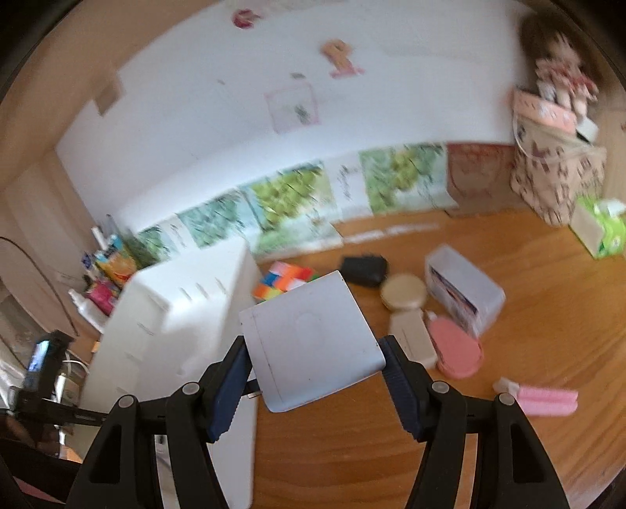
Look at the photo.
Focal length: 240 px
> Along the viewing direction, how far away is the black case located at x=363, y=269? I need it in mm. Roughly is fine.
294 mm.
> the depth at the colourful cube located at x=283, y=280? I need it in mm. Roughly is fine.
271 mm.
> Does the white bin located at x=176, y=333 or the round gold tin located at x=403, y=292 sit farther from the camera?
The white bin.
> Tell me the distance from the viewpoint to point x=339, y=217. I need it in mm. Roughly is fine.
429 mm.
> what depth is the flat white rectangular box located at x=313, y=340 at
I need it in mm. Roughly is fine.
104 mm.
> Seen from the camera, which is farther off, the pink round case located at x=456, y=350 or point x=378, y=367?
The pink round case located at x=456, y=350.
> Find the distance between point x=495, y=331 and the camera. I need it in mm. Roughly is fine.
209 mm.
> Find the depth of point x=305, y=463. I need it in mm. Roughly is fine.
176 mm.
